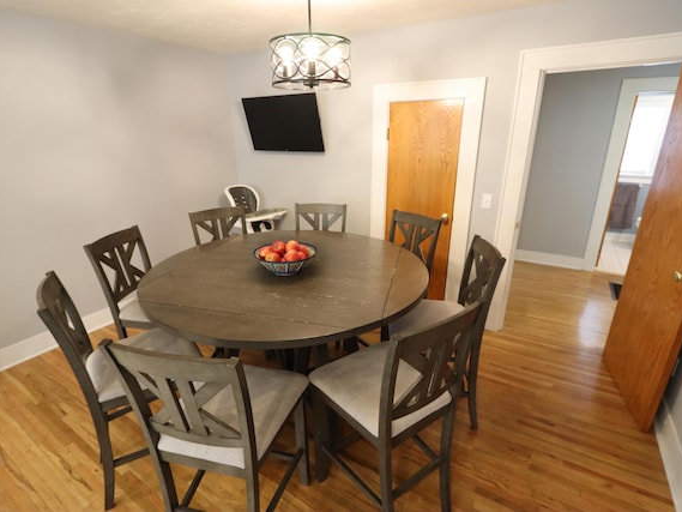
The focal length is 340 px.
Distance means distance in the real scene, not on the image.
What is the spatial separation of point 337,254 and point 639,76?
153 inches

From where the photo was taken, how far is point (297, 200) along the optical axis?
3.64 meters

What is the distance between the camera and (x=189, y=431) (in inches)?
44.0

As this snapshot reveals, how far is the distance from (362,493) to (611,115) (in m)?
4.42

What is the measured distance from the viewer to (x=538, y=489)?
5.11 ft

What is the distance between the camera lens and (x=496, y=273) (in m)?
1.59

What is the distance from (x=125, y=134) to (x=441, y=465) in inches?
128

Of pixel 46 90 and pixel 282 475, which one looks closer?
pixel 282 475

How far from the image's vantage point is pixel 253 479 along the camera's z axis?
1.11 metres

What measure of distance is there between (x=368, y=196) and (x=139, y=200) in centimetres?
205

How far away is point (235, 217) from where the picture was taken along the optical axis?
9.34 feet

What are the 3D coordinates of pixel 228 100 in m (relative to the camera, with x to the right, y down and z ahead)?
(-1.20, -1.66, 3.65)

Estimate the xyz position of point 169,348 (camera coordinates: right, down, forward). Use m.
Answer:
(-0.83, 0.45, 1.65)

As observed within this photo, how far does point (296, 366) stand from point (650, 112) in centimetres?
738

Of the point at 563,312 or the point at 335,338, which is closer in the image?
the point at 335,338

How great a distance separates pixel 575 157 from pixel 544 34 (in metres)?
2.31

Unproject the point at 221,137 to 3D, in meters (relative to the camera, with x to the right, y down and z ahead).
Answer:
(-1.29, -1.27, 3.67)

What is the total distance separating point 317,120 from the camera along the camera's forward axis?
3.14 meters

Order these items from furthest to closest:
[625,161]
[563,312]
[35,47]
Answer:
[625,161], [563,312], [35,47]

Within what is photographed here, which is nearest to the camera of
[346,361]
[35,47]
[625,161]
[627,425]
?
[346,361]

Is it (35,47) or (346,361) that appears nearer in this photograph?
(346,361)

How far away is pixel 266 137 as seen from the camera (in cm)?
353

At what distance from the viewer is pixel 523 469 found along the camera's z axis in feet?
5.44
